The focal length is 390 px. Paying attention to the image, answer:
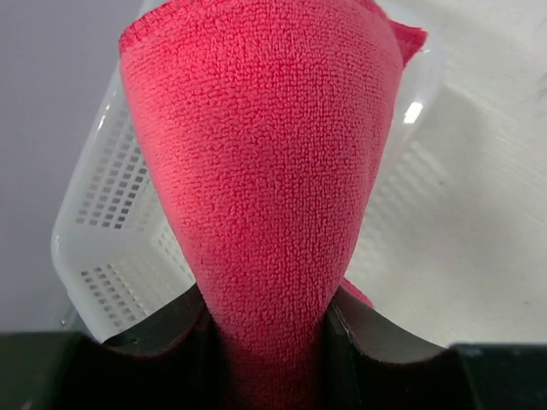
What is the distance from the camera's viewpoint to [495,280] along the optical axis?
10.81 inches

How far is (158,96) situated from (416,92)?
26.7cm

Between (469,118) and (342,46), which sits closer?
(342,46)

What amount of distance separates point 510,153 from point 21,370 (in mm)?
314

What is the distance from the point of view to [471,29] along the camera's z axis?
0.294 metres

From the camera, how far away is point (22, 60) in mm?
348

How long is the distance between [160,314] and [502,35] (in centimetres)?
31.2

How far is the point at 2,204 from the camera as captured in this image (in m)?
0.416

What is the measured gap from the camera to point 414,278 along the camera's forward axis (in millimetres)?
305

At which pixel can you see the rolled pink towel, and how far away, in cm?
(256,156), 8.1 cm

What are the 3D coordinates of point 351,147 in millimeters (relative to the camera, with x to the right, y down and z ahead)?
(17, -13, 86)

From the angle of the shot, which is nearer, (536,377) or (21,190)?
(536,377)

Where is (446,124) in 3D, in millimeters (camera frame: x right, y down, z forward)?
(134, -62, 299)

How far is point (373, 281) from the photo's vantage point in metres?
0.323

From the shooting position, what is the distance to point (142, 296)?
1.353 feet

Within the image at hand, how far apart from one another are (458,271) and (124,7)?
1.274 feet

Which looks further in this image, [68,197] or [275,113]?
[68,197]

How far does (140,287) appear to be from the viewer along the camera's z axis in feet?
1.384
